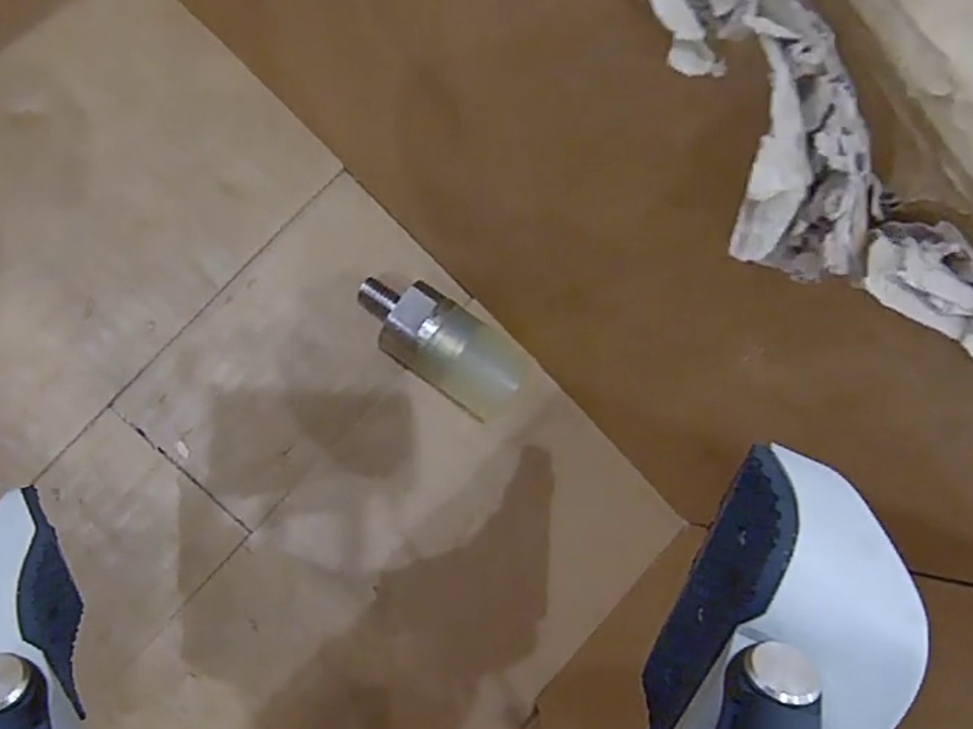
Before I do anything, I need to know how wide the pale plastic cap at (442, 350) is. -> approx. 3.1 centimetres
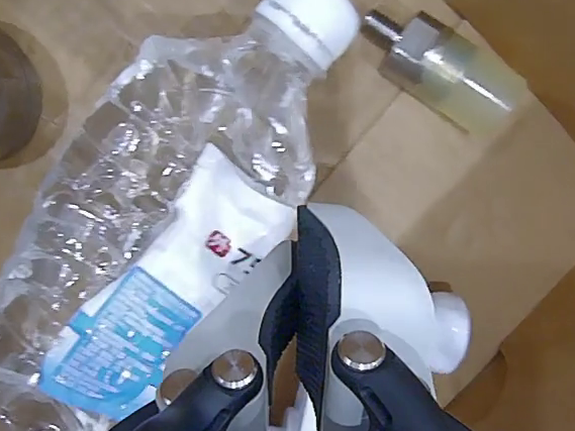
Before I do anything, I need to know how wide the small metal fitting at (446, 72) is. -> approx. 2.7 centimetres
